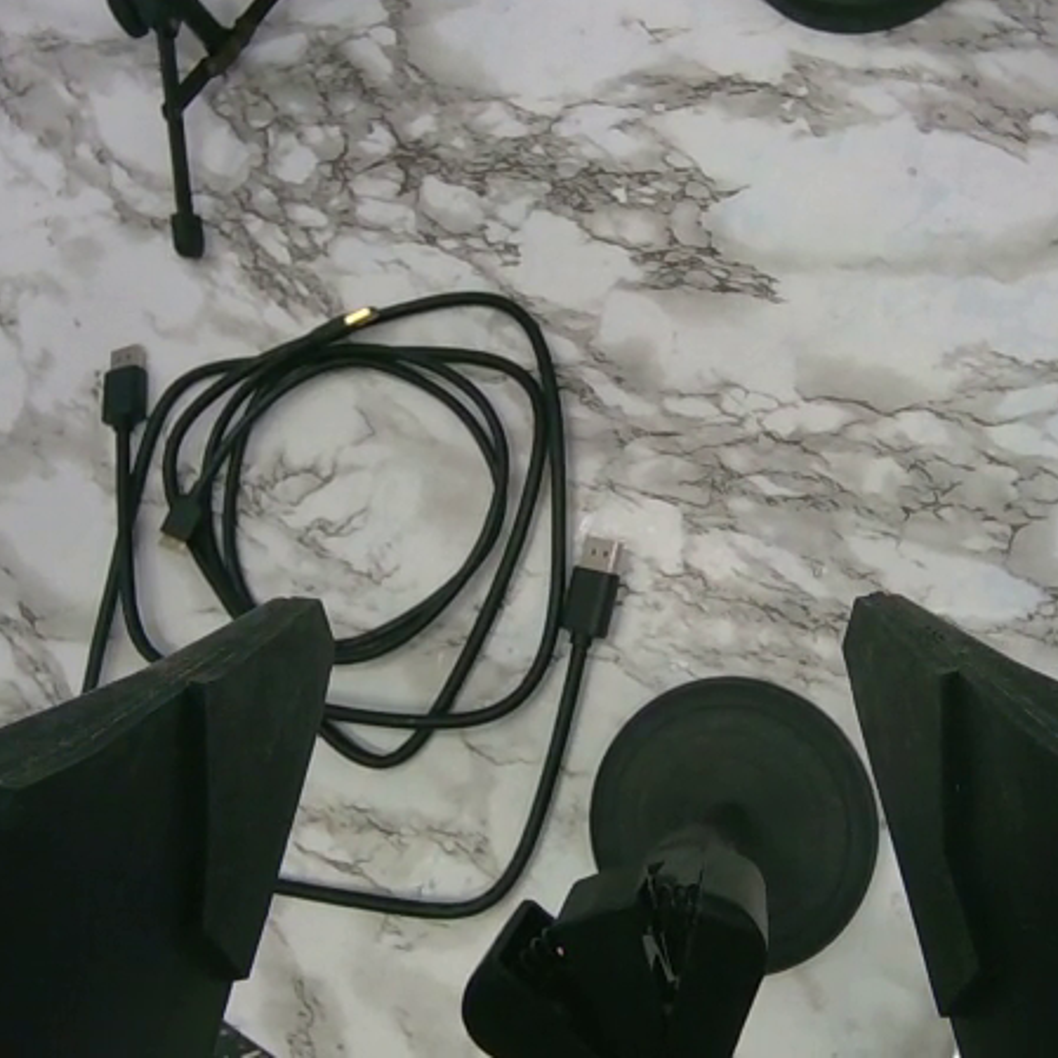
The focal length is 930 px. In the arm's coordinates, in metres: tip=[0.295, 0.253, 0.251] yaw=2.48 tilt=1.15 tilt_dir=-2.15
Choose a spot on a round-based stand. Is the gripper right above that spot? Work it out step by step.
Round-based stand: at (736, 757)
Going straight down, the gripper lands at: (719, 696)
Error right in the image ~ 0.006 m
Error up in the image ~ -0.023 m
Image right, in the arm's axes = (cos(yaw), sin(yaw)) = (cos(2.48), sin(2.48)) = (-0.789, 0.614)
Image up, in the arm's axes = (-sin(yaw), cos(yaw)) = (-0.614, -0.789)
Move = error right * image right + error up * image up = 0.006 * (-0.789, 0.614) + (-0.023) * (-0.614, -0.789) = (0.009, 0.022) m
Target = tip + move = (0.295, 0.253) + (0.009, 0.022) = (0.304, 0.275) m
Distance to move = sqrt(0.009**2 + 0.022**2) = 0.024 m
Lined up (within 0.02 m)? 0.024 >= 0.02, so no
